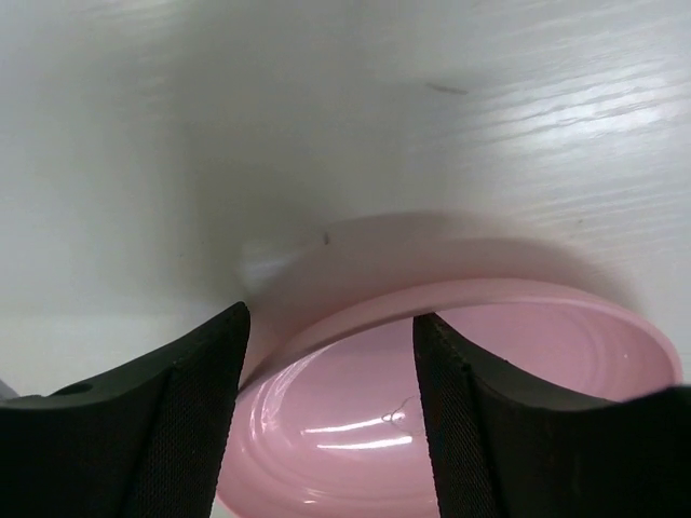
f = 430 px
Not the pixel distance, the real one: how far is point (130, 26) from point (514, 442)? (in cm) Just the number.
11.1
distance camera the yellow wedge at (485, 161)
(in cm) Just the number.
not found
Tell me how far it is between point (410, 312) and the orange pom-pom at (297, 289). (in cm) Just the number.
orange pom-pom not found
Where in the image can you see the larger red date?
no larger red date visible
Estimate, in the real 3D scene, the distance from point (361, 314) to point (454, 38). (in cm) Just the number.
8.8
